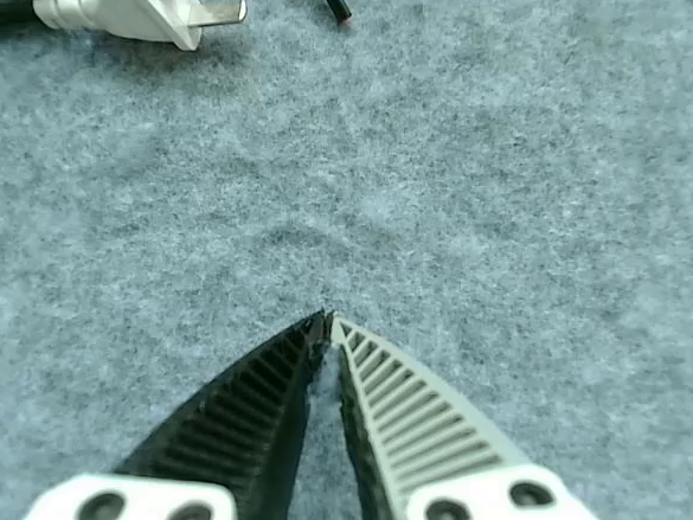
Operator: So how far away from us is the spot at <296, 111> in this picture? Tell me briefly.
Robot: About 12.9 cm.
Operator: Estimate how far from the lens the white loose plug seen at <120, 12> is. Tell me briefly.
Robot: Looks like 13.0 cm.
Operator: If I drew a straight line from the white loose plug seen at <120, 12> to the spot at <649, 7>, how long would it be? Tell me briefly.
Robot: 12.6 cm or so.
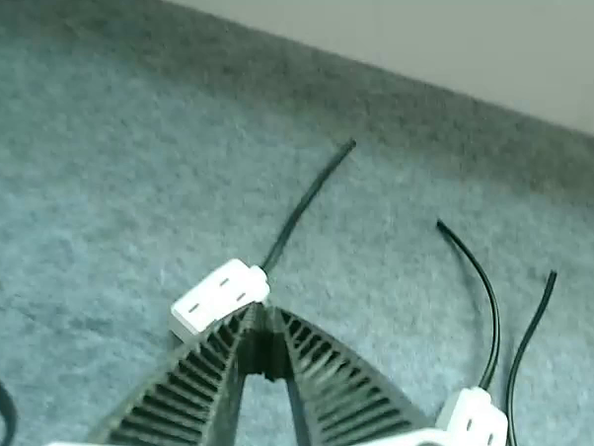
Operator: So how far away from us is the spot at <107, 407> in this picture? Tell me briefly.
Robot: About 21.1 cm.
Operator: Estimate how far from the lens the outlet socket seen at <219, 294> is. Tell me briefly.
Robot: Looks like 23.1 cm.
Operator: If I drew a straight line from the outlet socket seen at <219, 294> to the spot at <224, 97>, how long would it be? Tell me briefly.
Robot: 17.5 cm or so.
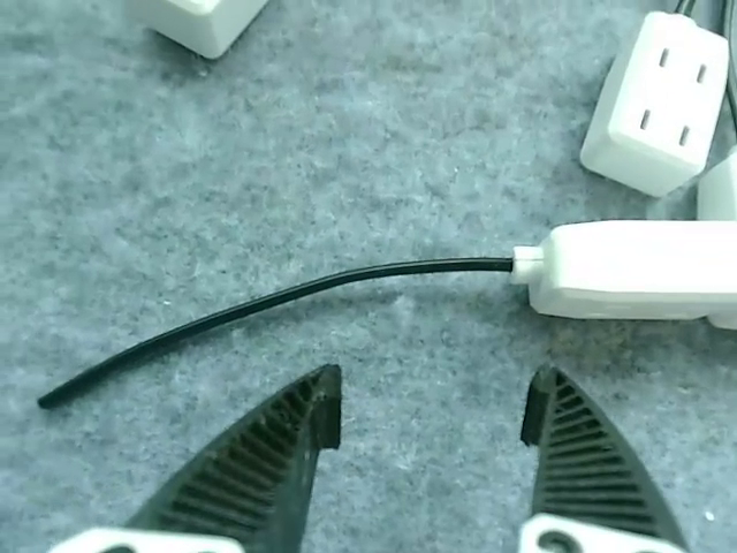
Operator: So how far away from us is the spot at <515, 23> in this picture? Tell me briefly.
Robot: About 17.3 cm.
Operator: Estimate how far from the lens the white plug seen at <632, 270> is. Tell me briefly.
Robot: Looks like 12.9 cm.
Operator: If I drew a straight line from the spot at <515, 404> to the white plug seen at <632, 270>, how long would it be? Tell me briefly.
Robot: 4.8 cm or so.
